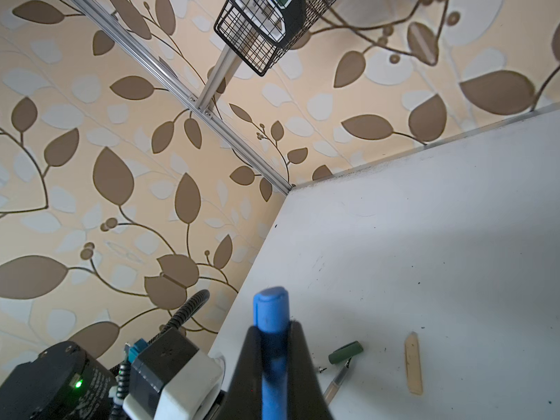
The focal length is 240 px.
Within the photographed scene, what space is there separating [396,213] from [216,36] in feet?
1.810

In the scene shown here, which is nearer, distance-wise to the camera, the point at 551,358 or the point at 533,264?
the point at 551,358

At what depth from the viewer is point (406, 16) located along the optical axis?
0.365 meters

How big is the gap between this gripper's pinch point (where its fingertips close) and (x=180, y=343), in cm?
8.5

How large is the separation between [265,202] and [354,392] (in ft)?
2.150

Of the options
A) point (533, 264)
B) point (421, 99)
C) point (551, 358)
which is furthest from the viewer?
point (421, 99)

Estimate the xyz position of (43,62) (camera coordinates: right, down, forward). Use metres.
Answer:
(-0.618, -0.360, 0.582)

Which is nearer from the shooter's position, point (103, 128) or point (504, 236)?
point (504, 236)

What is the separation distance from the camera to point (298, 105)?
60.0cm

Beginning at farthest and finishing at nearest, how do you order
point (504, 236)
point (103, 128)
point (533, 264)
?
point (103, 128), point (504, 236), point (533, 264)

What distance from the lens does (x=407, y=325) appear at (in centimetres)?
33.1

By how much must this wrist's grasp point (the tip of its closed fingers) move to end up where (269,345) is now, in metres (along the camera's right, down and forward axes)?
(0.000, -0.001, -0.008)

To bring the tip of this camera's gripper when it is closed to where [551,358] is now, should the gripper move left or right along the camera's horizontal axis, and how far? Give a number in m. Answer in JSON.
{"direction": "right", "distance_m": 0.251}

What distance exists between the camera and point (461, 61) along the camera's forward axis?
379 mm

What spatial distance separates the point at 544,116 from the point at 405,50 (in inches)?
8.62

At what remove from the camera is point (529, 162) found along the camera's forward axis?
0.332 m

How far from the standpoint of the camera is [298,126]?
25.86 inches

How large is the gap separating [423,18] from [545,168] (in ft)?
0.852

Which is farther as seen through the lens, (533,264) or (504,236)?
(504,236)

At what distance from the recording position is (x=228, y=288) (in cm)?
80.1

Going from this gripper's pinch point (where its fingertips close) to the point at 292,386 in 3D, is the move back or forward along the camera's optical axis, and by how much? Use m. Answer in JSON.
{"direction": "back", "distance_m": 0.030}

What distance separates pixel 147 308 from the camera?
2.189ft

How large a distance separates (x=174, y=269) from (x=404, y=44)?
756 millimetres

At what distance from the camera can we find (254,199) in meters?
0.887

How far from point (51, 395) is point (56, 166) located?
642 mm

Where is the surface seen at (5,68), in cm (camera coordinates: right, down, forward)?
(-67.1, -32.1, 54.1)

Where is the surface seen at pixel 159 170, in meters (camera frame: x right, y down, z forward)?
(-0.376, -0.117, 0.716)
